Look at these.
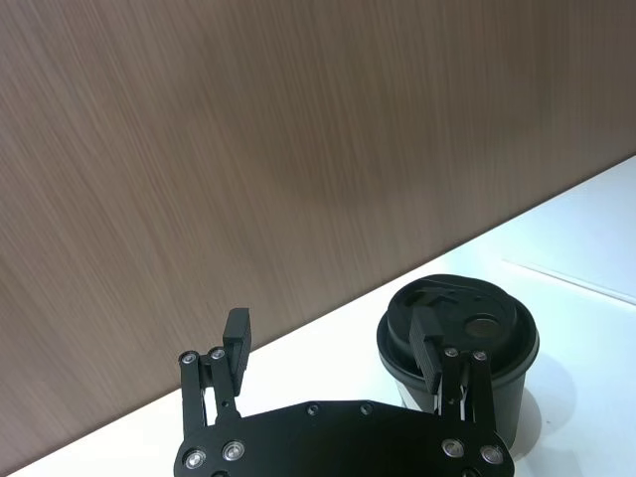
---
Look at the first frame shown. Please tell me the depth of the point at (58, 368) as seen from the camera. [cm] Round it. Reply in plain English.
From where the picture was taken, the point at (58, 368) is about 34 cm away.

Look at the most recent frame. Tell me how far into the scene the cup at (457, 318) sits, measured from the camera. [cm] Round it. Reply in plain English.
The camera is separated from the cup at (457, 318) by 22 cm.

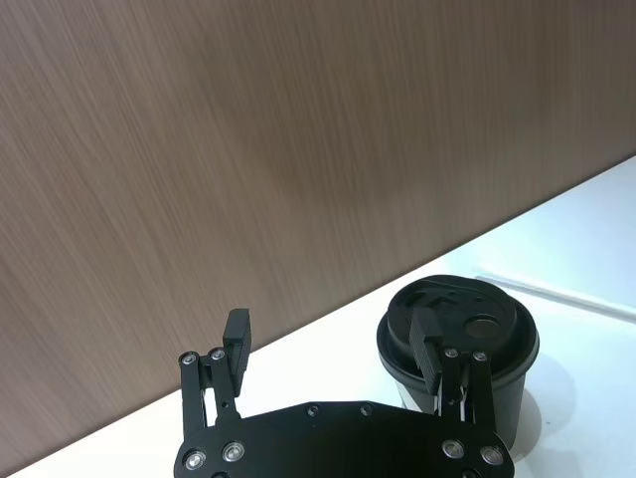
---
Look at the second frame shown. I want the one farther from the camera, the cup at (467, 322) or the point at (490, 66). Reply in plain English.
Of the cup at (467, 322) and the point at (490, 66), the one farther from the camera is the point at (490, 66).

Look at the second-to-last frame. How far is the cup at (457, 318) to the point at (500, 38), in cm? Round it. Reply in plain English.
The real-world distance between the cup at (457, 318) and the point at (500, 38) is approximately 36 cm.

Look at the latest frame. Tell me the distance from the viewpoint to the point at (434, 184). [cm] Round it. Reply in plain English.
The range from the camera to the point at (434, 184) is 46 cm.

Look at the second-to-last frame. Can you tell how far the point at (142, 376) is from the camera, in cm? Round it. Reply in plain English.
Looking through the camera, the point at (142, 376) is about 37 cm away.

